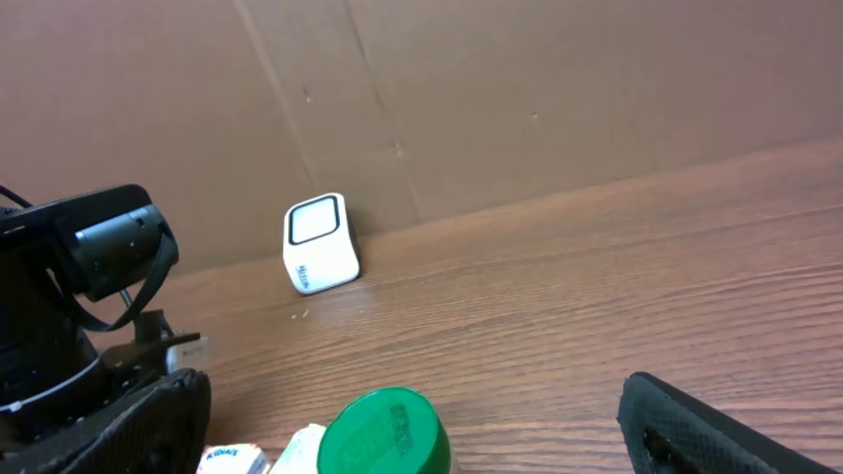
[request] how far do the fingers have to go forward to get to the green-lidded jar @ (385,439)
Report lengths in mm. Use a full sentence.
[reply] Moving straight along its axis, the tool tip reaches the level of the green-lidded jar @ (385,439) after 83 millimetres.
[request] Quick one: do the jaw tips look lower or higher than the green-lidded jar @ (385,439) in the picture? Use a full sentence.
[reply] In the picture, the jaw tips appear higher than the green-lidded jar @ (385,439).
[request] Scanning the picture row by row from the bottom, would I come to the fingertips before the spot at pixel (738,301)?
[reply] Yes.
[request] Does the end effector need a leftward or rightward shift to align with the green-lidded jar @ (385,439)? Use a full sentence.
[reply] To grasp the green-lidded jar @ (385,439), the jaws have to slide left.
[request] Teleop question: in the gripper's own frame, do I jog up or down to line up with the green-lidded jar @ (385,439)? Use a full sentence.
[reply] To aim directly at the green-lidded jar @ (385,439), the end effector must shift, in its own frame, down.
